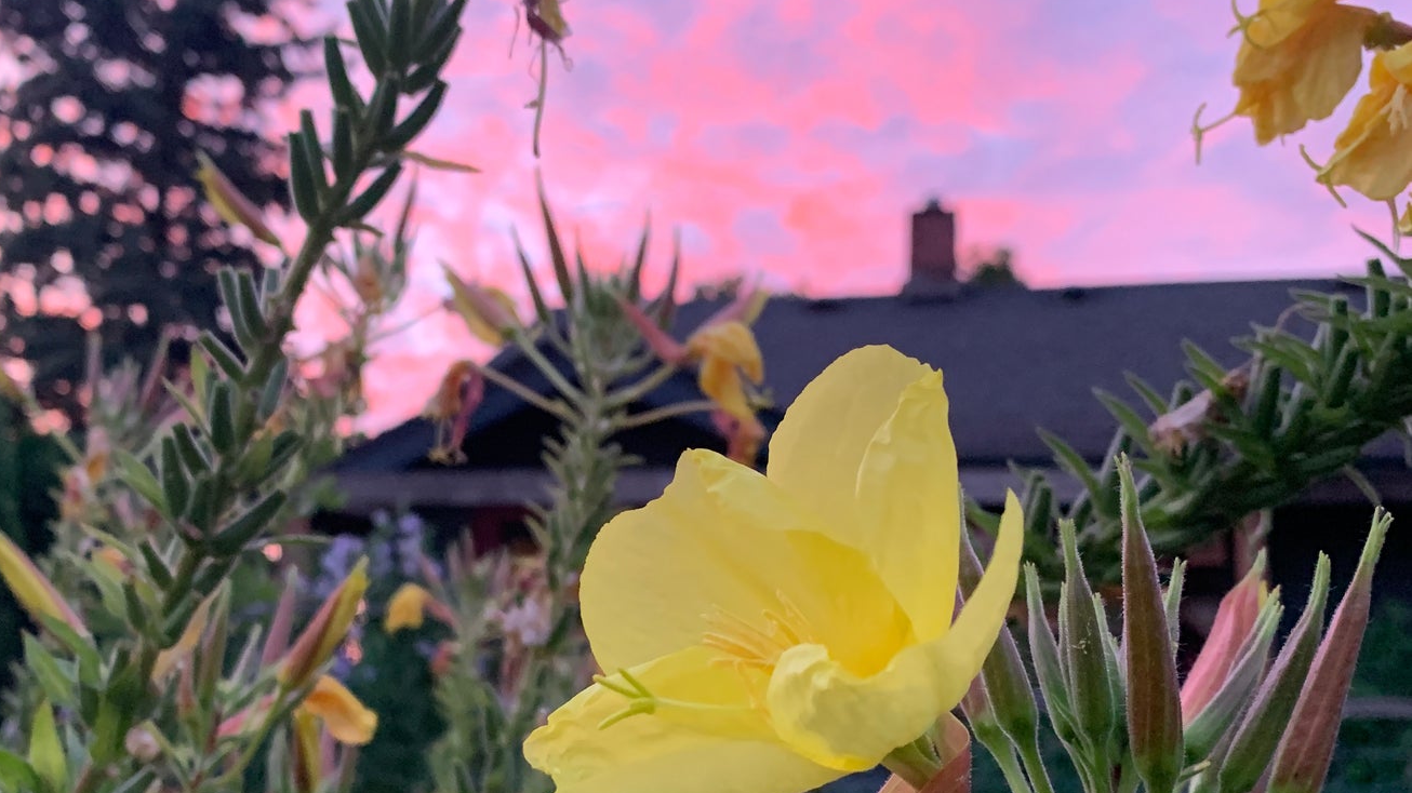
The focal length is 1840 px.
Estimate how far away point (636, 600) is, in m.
0.26
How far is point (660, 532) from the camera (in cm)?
25.9
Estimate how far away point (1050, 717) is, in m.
0.26
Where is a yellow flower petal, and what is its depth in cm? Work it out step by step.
Pixel: (669, 747)
Endpoints: (528, 747), (831, 767)
Span in pixels = √((831 − 528)² + (767 − 747)²) = 304 px
Actual span ≈ 4.0 cm
Distance = focal length × actual span / span in pixels = 1840 × 4.0 / 304 = 24.2 cm
